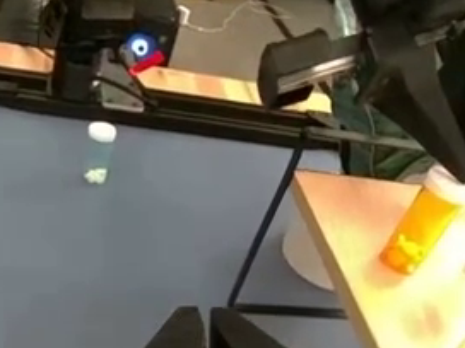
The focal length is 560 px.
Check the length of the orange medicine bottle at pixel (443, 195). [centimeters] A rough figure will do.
6
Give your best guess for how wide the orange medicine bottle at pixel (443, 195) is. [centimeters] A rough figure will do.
2
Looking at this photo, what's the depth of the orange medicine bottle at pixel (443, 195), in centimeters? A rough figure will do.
30
